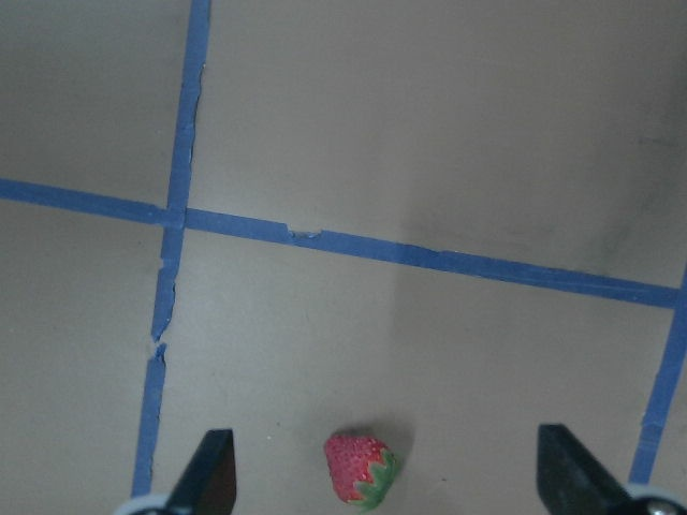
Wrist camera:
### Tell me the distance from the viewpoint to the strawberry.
Roughly 22.4cm.

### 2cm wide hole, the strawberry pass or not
No.

